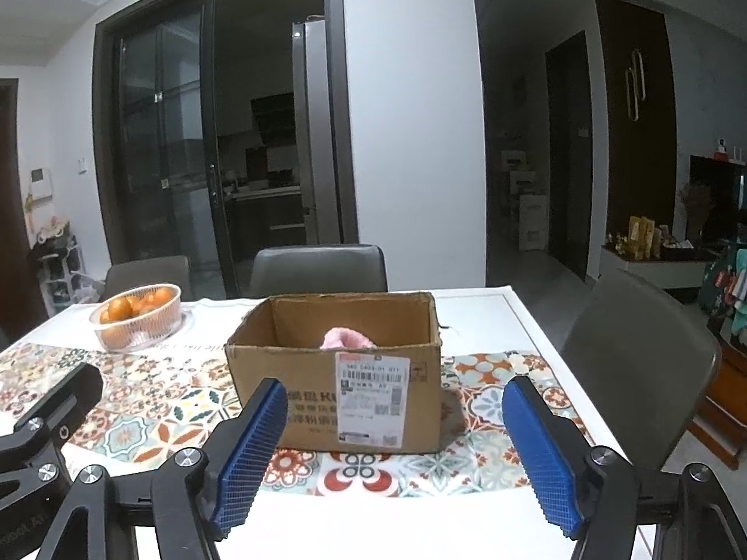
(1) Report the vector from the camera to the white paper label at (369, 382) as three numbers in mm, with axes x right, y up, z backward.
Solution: [-23, -99, -361]
